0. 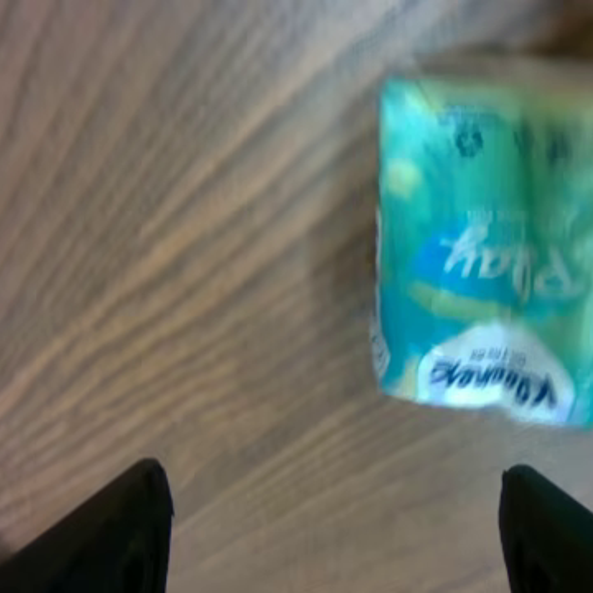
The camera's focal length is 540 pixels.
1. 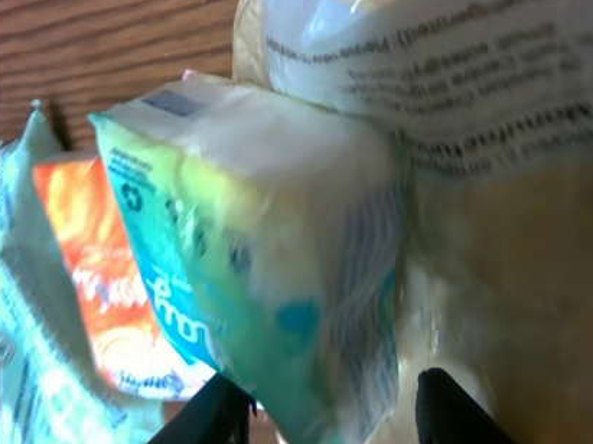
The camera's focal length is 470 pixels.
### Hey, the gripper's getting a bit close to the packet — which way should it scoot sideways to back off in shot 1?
right

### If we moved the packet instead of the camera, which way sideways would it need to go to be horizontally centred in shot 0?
left

